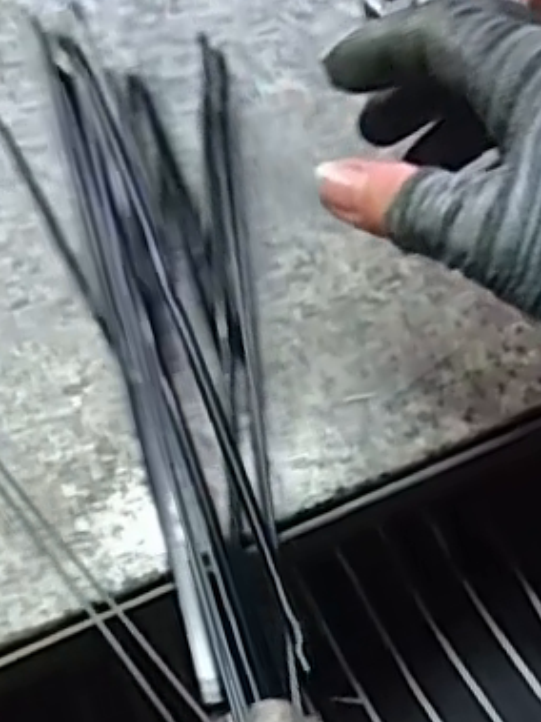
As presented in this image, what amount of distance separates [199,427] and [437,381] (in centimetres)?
8.4

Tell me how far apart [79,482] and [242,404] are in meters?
0.061

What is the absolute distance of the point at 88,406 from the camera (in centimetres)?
37.4

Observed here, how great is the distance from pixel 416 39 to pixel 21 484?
0.190 m

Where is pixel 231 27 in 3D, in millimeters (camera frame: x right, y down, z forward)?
(-14, -129, 437)

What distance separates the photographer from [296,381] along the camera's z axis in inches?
14.59

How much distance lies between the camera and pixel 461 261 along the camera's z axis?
278 mm

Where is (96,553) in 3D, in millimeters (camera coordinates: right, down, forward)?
(-57, 64, 352)

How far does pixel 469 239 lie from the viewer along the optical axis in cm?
27.5

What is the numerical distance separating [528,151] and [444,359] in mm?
114

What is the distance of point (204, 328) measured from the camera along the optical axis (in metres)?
0.372

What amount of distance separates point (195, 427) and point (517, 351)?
0.379 ft

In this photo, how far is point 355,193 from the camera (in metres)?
0.296

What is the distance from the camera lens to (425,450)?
0.360m

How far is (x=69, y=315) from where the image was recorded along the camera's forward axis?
1.280 ft

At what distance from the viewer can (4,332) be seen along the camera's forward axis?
390 mm

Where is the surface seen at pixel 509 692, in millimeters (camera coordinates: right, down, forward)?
(110, 153, 469)
